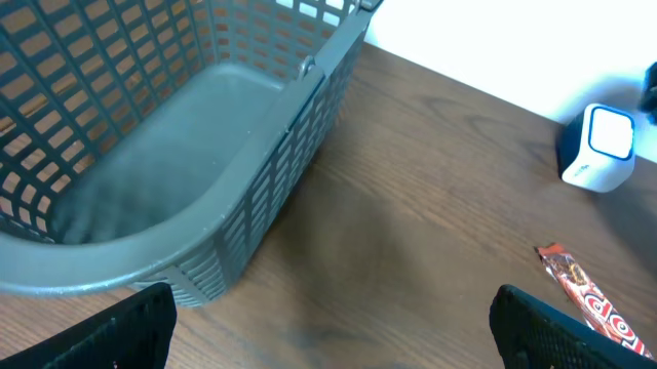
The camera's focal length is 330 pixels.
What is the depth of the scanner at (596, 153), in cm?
54.2
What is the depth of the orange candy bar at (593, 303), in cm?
46.0
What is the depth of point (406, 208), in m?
0.488
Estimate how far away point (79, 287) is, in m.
0.130
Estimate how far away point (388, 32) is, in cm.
65.3
